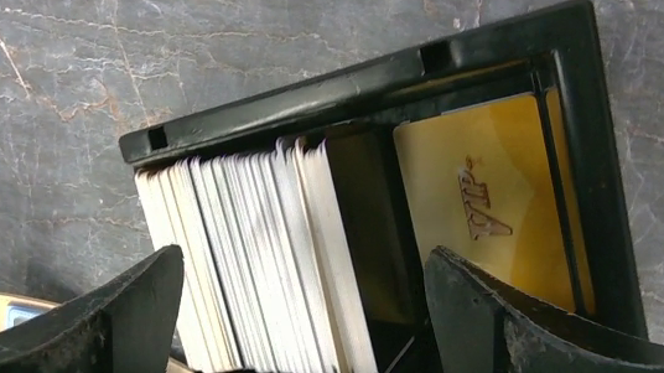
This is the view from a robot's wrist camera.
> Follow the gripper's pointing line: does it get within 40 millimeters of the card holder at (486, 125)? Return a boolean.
false
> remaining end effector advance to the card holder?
55 millimeters
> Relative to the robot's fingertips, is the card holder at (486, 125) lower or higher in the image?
higher
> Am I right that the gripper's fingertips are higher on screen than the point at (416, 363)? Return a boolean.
true
